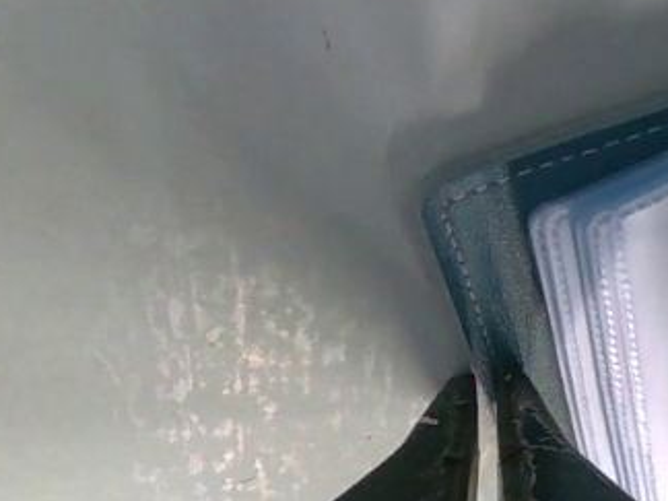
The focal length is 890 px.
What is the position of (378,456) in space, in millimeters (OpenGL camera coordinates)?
(8, -36, -156)

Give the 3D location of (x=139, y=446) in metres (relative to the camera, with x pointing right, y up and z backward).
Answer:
(-0.029, -0.031, -0.144)

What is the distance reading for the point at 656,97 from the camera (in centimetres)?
11.4

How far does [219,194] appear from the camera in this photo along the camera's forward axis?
11.6 centimetres

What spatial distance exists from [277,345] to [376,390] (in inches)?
0.79

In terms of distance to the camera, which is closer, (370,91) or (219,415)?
(370,91)

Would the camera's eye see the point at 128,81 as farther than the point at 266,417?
No

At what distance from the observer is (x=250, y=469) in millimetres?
153

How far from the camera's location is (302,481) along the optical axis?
0.16 m

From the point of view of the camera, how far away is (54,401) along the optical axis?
0.14 meters

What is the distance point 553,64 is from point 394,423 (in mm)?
70

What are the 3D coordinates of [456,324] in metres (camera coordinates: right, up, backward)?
(0.019, -0.012, -0.138)

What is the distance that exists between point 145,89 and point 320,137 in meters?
0.02

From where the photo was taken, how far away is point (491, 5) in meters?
0.10

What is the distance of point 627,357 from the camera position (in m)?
0.13

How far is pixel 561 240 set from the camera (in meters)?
0.12

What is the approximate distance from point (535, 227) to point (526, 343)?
2.3 cm

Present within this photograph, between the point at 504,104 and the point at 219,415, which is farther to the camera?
the point at 219,415

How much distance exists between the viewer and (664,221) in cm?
11.5
